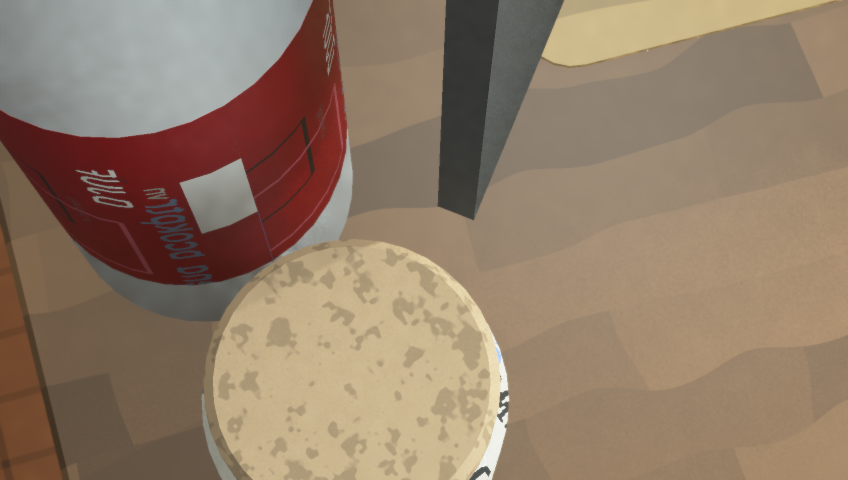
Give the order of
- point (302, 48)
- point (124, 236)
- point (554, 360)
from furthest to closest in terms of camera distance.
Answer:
point (554, 360) > point (124, 236) > point (302, 48)

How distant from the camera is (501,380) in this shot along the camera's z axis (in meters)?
0.35

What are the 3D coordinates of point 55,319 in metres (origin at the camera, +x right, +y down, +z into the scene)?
(-0.095, 0.021, 0.458)

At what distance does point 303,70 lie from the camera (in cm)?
33.6

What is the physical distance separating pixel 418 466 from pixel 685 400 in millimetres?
142

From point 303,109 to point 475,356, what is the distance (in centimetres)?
6.2

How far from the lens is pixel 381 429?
0.33 meters

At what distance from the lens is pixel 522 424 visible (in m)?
0.45

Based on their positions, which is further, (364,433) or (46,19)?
(364,433)

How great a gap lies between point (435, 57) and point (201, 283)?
0.329 ft

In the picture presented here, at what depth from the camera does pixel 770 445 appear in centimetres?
45.0

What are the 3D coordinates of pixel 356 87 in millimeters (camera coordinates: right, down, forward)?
(-18, -41, 475)

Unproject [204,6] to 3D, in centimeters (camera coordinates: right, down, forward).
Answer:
(-3.4, -3.7, 27.7)

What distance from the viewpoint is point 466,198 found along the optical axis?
35.0 centimetres

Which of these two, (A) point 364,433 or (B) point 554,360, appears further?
(B) point 554,360

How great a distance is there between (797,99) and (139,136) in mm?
221

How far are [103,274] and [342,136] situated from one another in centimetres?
7.5

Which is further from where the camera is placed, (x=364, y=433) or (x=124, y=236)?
(x=124, y=236)

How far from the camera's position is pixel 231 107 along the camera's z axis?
31.8 cm

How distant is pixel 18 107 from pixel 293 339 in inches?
2.67

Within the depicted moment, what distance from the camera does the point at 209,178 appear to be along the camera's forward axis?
34.6 centimetres

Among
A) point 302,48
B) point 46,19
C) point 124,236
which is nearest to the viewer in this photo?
point 46,19

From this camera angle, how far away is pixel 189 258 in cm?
39.6
